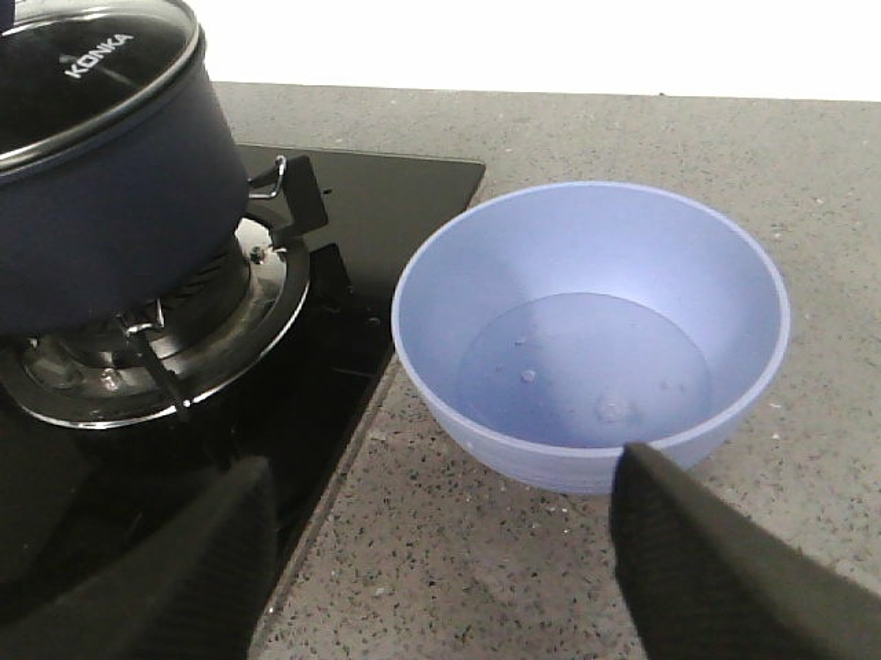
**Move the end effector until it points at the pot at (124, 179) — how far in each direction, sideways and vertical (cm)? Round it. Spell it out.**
Left: twelve centimetres, up: three centimetres

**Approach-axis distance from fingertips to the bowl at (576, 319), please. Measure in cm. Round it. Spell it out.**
Twenty centimetres

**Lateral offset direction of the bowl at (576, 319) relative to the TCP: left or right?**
Right

